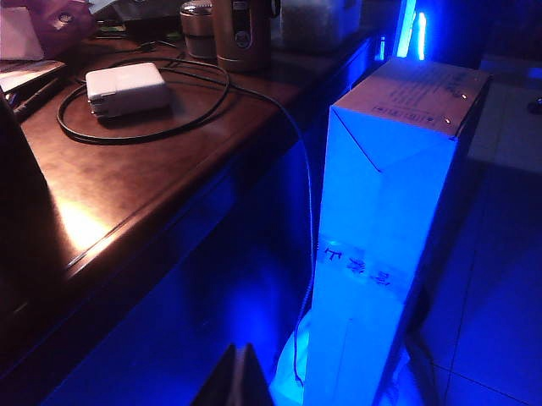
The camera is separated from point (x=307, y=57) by 0.546 meters.
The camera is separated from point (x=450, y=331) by 1.002 meters.
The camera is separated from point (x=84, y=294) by 0.238 meters.
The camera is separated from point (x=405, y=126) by 0.322 meters.
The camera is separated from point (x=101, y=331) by 0.258 meters.
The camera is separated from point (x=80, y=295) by 0.236 meters.
